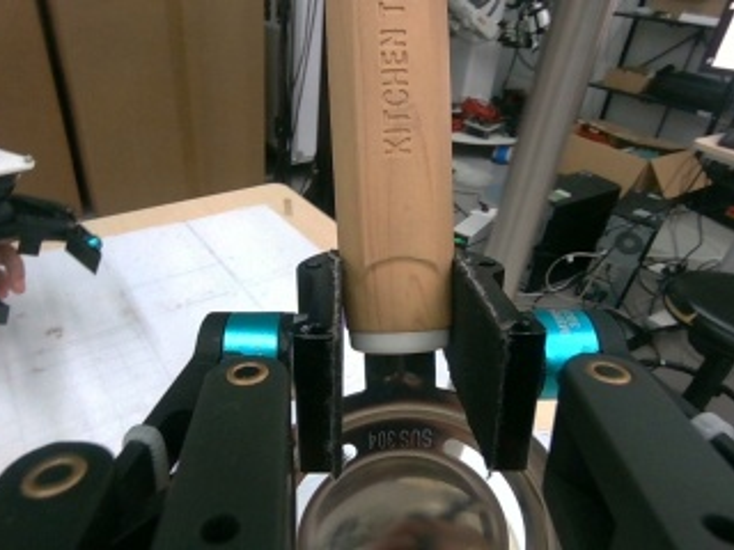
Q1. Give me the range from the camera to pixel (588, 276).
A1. 177 centimeters

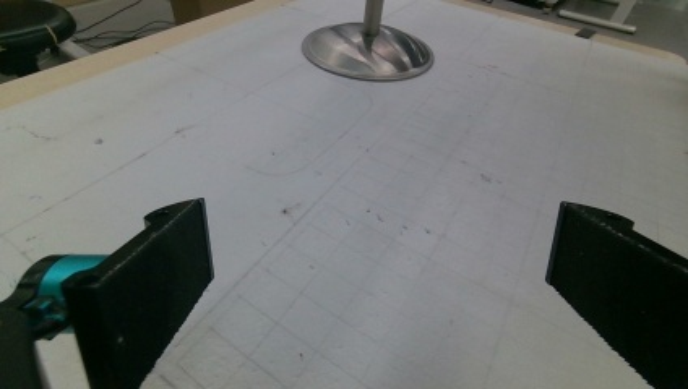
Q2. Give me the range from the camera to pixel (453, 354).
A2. 17 centimeters

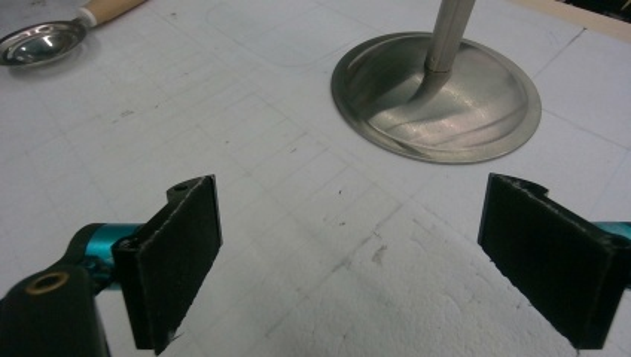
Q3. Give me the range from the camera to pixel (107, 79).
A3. 26 centimeters

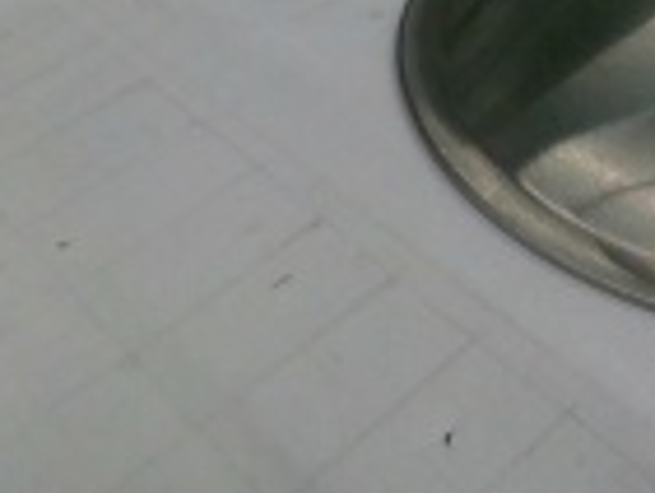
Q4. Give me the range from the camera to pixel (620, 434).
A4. 17 centimeters

